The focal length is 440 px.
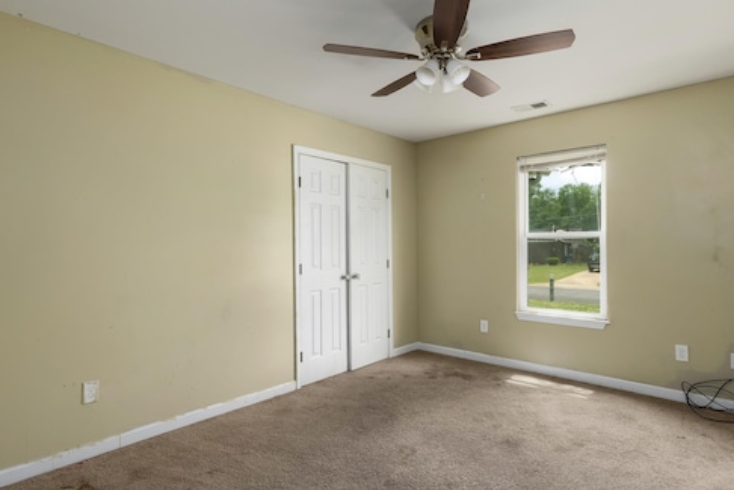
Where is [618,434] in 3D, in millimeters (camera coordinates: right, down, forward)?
(1655, 1250, 2820)

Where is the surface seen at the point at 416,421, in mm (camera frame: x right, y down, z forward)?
(352, 1264, 3071)

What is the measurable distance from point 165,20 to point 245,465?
8.32 feet

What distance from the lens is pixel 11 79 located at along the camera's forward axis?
2374mm

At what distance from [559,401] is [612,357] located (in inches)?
29.5

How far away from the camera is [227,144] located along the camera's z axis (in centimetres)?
339

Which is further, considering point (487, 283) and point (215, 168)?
point (487, 283)

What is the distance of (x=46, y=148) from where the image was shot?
8.12ft

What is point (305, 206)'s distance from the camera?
3959 mm

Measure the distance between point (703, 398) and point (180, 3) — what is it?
439 cm

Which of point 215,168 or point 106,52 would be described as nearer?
point 106,52

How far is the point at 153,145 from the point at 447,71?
197 centimetres

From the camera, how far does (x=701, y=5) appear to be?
2.31 metres

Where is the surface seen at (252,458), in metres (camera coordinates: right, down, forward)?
(-0.68, 1.27, 2.53)

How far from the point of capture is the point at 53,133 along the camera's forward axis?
8.22ft

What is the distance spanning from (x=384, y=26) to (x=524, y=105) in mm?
1850

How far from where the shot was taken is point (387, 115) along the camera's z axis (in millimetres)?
4140

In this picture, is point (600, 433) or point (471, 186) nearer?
point (600, 433)

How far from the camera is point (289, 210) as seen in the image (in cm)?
381

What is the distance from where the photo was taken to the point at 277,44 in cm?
272

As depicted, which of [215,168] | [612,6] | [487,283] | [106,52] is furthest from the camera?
[487,283]

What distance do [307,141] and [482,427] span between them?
2776mm

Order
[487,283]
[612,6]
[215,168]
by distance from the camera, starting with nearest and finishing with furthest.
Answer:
[612,6] → [215,168] → [487,283]
